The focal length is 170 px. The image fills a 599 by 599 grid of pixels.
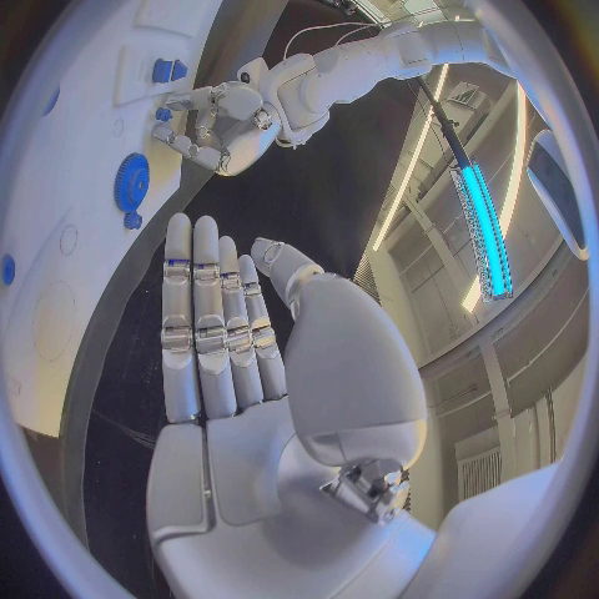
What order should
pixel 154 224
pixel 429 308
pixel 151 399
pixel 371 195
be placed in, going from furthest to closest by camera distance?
pixel 429 308
pixel 371 195
pixel 151 399
pixel 154 224

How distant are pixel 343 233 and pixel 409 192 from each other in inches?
92.48

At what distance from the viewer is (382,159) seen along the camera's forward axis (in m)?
0.73

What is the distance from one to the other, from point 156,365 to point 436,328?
3.07 m

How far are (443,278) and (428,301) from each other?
0.37 meters

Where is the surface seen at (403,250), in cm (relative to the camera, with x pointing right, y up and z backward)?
(198.2, 69.7, -257.9)

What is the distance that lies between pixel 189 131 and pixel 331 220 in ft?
2.61

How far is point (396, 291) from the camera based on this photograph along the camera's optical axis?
2234mm

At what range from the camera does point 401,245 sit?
262.7cm

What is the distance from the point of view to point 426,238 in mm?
2165

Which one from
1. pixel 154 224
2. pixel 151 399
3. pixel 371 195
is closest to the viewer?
pixel 154 224

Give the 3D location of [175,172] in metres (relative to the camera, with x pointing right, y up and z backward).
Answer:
(-0.230, 0.197, -0.245)

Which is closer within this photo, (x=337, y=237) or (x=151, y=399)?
(x=151, y=399)

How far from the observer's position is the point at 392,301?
2.02 m

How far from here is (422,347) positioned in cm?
203.7

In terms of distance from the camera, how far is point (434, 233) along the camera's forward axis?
1826 millimetres

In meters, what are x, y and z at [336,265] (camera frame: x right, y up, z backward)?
(0.297, 0.184, -1.119)

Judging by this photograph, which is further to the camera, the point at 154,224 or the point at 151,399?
the point at 151,399

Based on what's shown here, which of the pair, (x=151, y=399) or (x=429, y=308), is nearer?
(x=151, y=399)

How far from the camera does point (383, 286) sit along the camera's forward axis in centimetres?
203.9

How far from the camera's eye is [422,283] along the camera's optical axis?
2.25 m

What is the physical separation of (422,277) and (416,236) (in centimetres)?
58.3

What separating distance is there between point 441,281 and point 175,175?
298.0 cm
